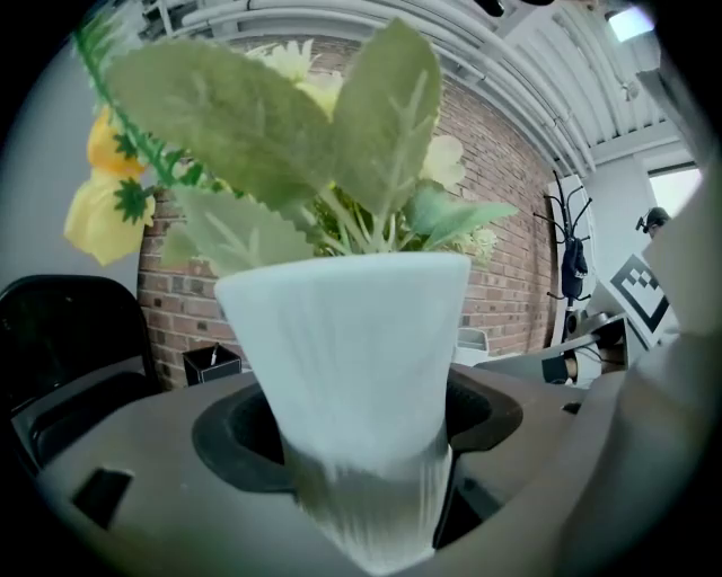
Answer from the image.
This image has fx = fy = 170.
distant one of the point at (230, 356), the point at (463, 140): the point at (463, 140)
camera-to-point at (227, 323) distance: 16.5 inches
excess range of the point at (500, 229) relative to the point at (459, 337): 7.4 inches
depth reading for the point at (477, 198): 25.3 inches
the point at (468, 314) camera range: 25.1 inches
Distance (the point at (230, 356), the point at (463, 140)): 48.6 inches
